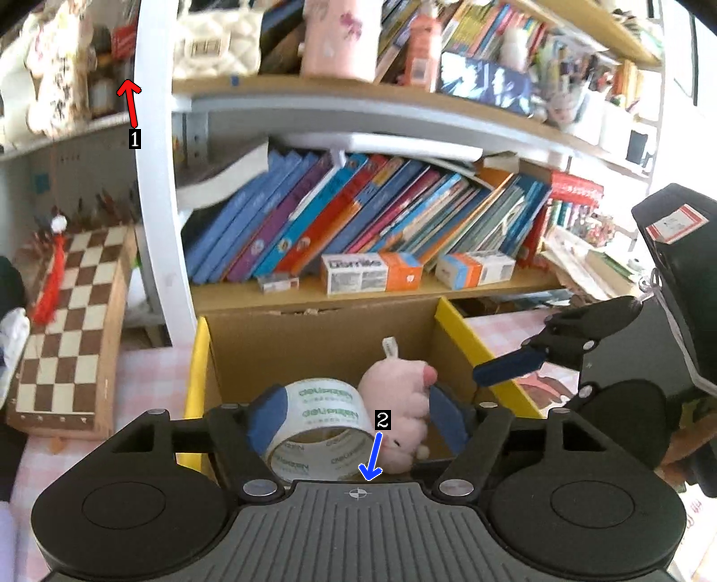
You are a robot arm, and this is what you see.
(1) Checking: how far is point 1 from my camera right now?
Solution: About 300 mm.
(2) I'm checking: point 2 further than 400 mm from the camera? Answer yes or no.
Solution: No.
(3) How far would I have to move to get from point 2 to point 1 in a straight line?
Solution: About 575 mm.
